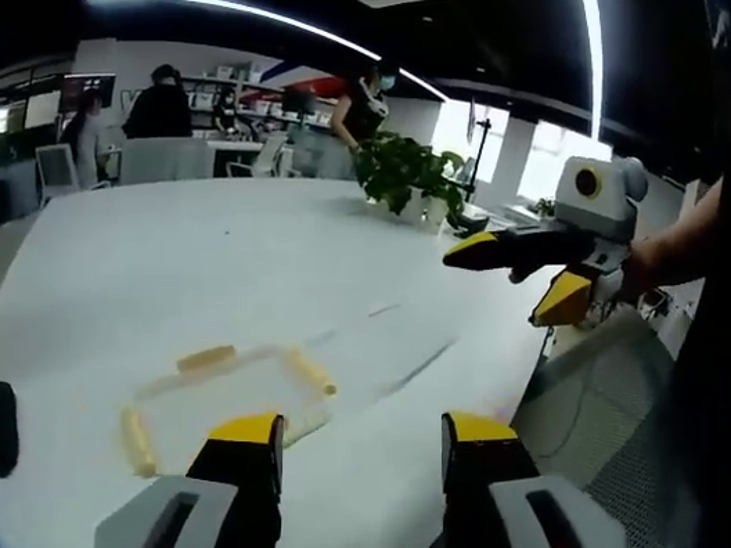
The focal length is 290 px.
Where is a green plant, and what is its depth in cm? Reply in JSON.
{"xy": [392, 165], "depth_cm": 84.3}
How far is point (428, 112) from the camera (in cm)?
593.5
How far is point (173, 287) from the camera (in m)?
0.351
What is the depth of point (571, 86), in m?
3.155
